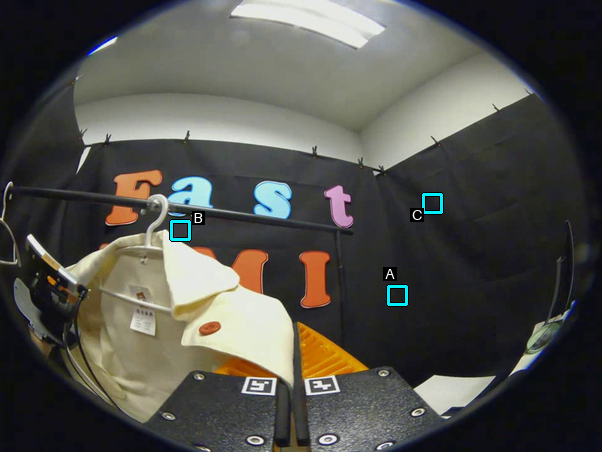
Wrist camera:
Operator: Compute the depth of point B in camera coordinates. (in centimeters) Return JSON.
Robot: {"answer_cm": 78.0}
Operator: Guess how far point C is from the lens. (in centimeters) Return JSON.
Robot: {"answer_cm": 108.8}
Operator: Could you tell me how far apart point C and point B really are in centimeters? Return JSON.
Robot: {"answer_cm": 143.3}
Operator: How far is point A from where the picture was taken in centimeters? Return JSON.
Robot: {"answer_cm": 110.7}
